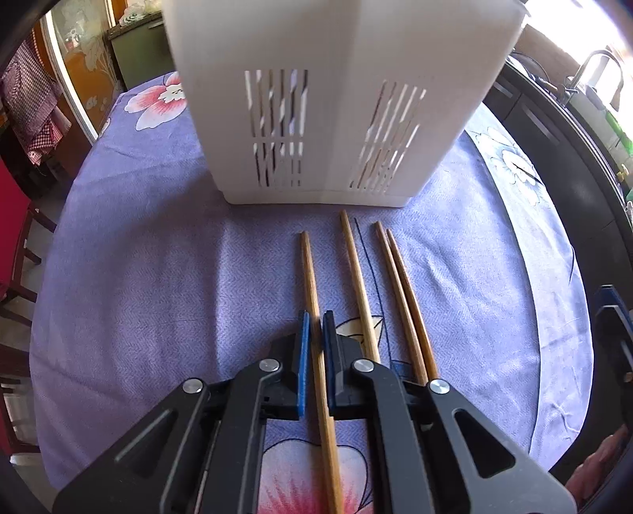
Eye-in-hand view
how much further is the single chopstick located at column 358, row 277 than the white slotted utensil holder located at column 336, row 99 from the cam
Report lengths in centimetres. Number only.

5.4

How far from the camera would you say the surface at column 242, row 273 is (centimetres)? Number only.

13.7

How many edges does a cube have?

Twelve

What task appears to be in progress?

Picking up wooden sticks

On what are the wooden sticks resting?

A cloth-covered table

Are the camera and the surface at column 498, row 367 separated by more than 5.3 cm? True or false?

true

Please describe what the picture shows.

A black two-jawed gripper reaches over a table with a purple floral cloth, on which lie several thin wooden sticks in front of a white slotted container.

